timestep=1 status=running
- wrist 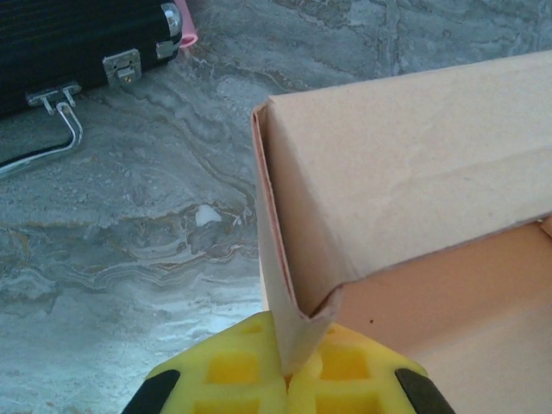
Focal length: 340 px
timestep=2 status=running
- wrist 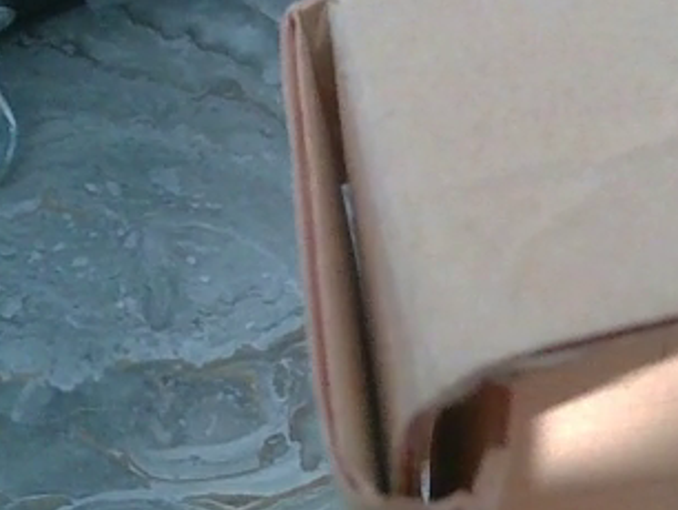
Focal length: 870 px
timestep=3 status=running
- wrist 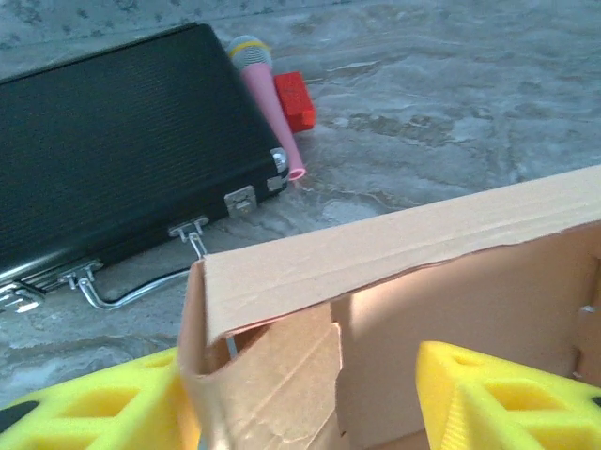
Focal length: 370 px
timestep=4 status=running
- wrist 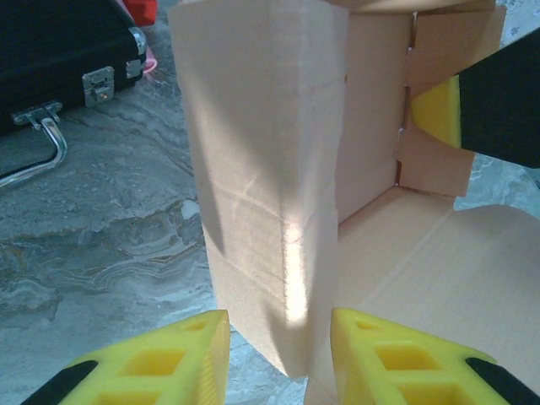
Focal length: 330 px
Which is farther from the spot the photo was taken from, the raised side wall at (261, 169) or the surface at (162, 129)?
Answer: surface at (162, 129)
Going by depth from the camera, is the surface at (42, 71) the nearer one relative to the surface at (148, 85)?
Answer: Yes.
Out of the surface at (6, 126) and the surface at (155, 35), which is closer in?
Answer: surface at (6, 126)
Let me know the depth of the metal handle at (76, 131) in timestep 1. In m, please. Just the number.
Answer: 0.251
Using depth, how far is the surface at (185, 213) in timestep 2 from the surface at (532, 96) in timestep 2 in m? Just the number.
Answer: 0.205
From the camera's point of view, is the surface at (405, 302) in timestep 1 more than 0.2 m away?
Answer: No.
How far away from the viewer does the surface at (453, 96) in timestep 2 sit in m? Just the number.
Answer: 0.072
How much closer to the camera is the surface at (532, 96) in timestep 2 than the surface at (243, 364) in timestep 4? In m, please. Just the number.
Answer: 0.206
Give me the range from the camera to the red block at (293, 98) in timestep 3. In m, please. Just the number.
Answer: 0.391
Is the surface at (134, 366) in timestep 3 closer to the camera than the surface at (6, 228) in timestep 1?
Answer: Yes.
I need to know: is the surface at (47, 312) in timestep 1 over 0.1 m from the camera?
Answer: Yes.
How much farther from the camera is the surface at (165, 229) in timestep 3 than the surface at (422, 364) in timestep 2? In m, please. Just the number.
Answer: 0.259
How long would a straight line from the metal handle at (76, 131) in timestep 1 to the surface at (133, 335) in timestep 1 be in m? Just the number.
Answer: 0.161
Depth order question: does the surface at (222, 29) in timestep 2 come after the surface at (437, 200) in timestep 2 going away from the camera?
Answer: Yes.
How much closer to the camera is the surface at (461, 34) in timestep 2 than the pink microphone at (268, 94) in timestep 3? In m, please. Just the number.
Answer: 0.311
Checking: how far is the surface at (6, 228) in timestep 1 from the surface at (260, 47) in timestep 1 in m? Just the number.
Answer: 0.263
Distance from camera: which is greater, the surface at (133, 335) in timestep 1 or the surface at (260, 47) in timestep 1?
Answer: surface at (260, 47) in timestep 1
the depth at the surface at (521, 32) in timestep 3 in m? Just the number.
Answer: 0.493
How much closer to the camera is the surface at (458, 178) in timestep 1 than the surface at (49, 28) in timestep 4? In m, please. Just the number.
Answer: 0.185
